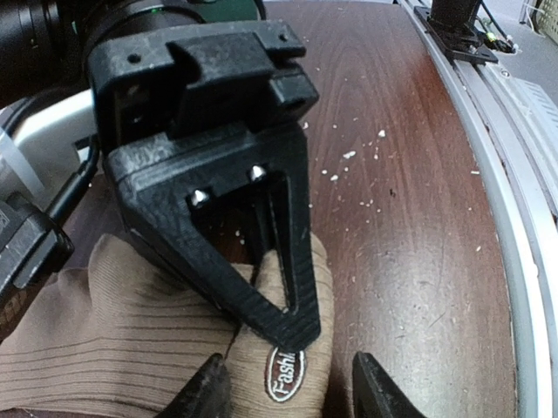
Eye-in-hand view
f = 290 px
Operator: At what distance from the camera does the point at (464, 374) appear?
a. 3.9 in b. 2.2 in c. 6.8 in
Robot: a
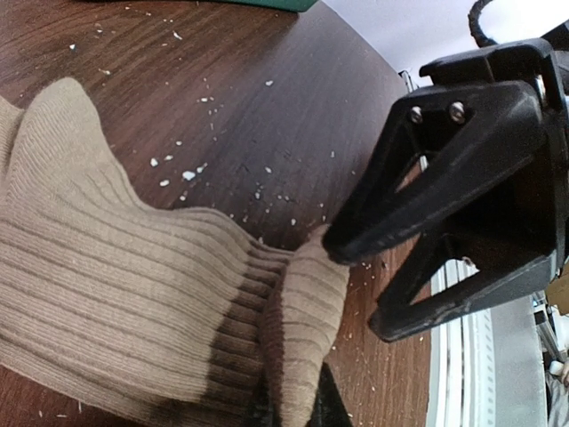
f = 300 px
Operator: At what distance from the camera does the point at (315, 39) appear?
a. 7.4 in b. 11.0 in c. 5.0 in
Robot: b
